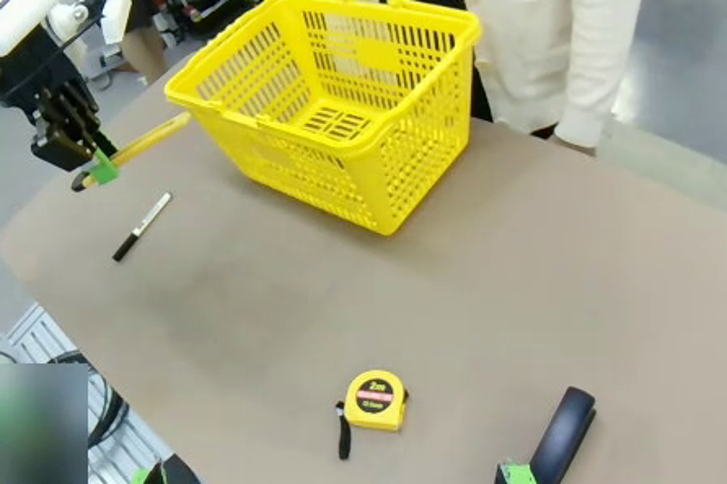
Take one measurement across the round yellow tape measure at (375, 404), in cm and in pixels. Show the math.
Physical span ≈ 7.4 cm
Opposite edges: (341, 423), (404, 388)
Span in the image = √((404 - 341)² + (423 - 388)²) = 72 px
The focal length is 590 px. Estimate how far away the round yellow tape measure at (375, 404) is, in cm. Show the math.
Depth = focal length · physical span / span in the image = 590 · 7.4 / 72 = 60.6 cm
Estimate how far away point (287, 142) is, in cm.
64.1
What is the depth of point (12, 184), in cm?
291.6
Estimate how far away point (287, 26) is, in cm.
81.5
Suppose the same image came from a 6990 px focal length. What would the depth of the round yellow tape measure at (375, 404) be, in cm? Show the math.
Depth = focal length · physical span / span in the image = 6990 · 7.4 / 72 = 718.4 cm
